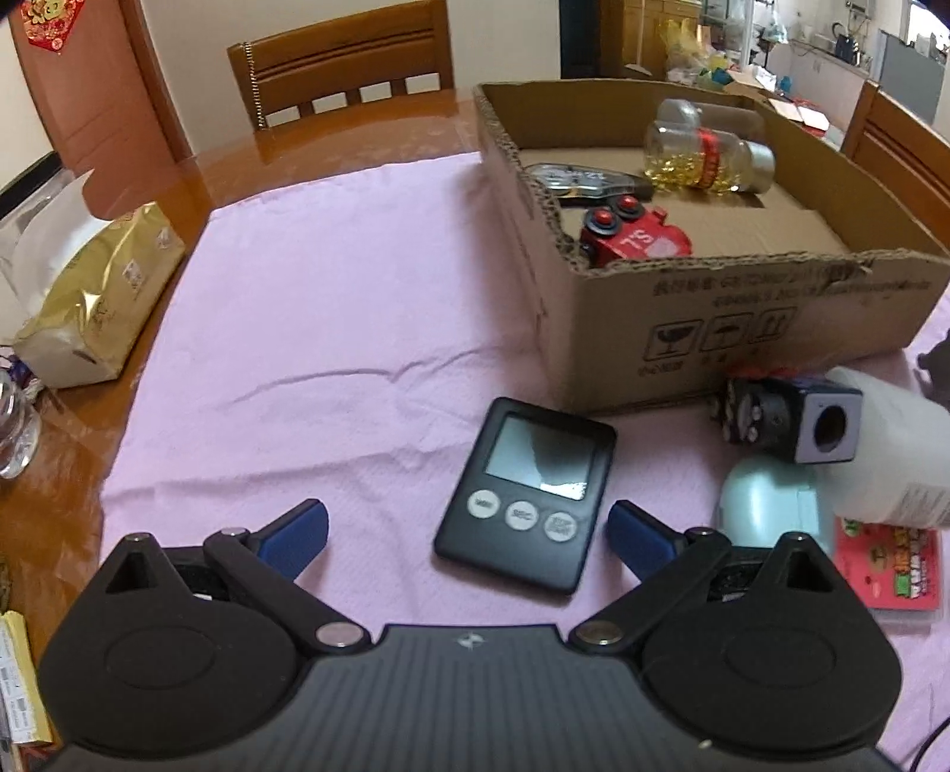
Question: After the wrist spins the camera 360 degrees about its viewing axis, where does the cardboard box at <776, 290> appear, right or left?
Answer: Right.

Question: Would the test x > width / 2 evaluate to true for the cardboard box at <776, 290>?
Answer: Yes.

